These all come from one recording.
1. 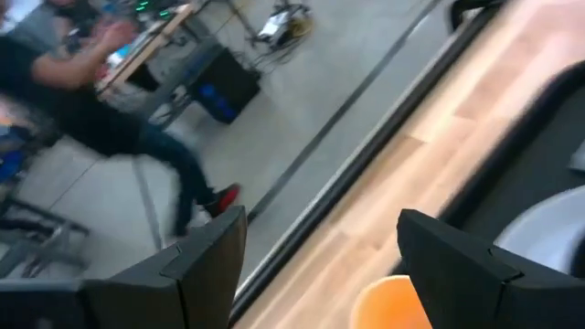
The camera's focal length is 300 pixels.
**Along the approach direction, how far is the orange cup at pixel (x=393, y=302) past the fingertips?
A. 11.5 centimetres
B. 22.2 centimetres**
A

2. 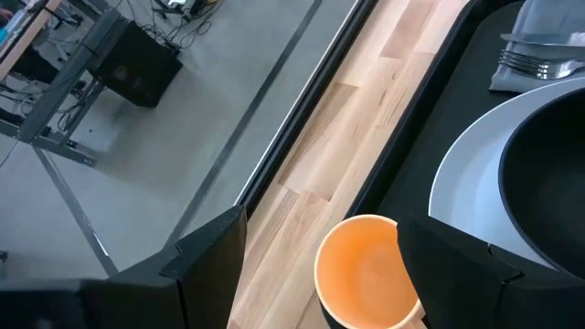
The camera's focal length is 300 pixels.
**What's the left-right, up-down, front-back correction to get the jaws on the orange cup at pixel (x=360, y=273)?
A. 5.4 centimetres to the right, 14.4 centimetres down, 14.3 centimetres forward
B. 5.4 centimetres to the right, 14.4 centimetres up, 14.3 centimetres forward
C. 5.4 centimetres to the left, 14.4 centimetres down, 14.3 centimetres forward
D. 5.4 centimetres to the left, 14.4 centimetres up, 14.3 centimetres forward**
A

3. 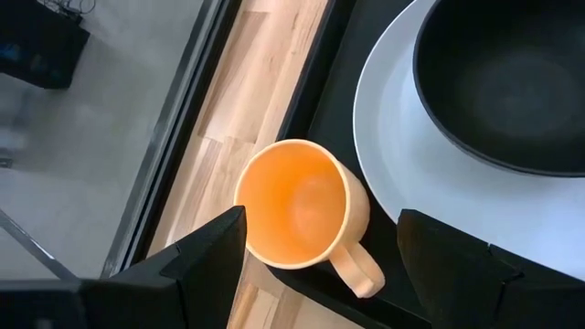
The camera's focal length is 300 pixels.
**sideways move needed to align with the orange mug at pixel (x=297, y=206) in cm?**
0.9 centimetres to the left

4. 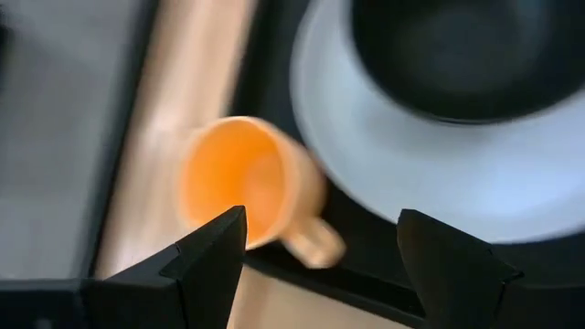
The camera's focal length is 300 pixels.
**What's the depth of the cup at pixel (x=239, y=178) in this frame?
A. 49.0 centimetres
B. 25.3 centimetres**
B

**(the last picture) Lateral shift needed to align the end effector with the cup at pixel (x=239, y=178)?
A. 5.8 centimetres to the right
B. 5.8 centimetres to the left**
B

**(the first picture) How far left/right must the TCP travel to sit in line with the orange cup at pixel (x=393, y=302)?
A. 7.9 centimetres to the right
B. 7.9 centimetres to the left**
A

